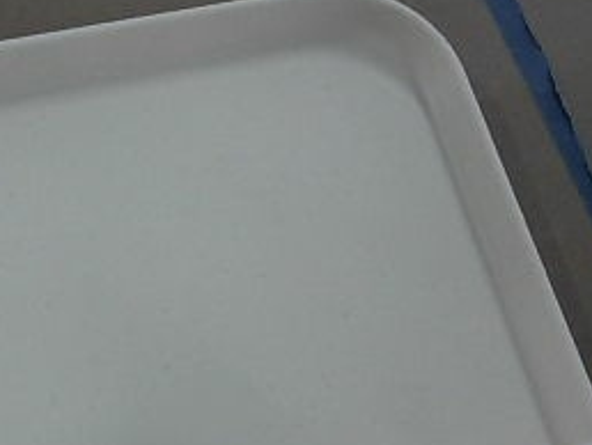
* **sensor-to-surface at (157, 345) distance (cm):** 27.0
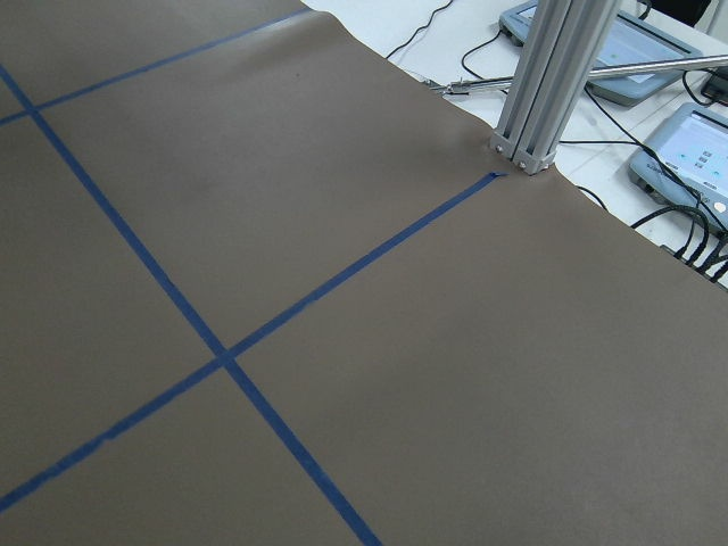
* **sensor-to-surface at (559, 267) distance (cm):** 50.7
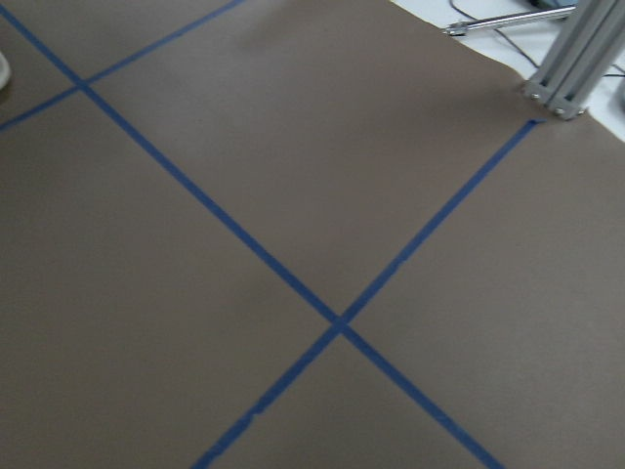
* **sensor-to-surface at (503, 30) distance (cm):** 77.2
